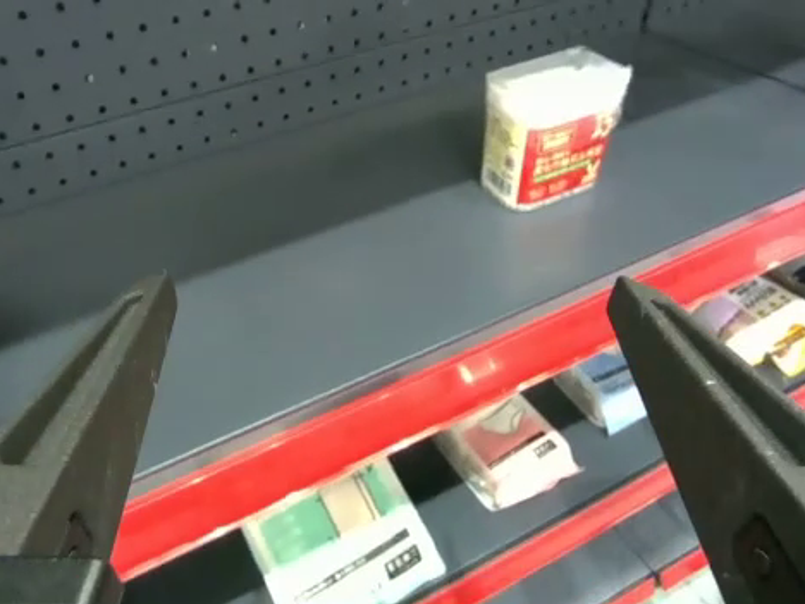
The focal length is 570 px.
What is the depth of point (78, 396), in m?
0.09
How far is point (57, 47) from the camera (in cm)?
40.3
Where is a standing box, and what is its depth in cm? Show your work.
Pixel: (554, 128)
Opposite edges: (553, 201), (560, 52)
Size in the image = sqrt((560 - 553)**2 + (201 - 52)**2) = 149 px
Actual size ~ 9.4 cm
Distance from the camera = focal length * actual size / size in the image = 570 * 9.4 / 149 = 36.0 cm
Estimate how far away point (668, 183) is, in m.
0.39
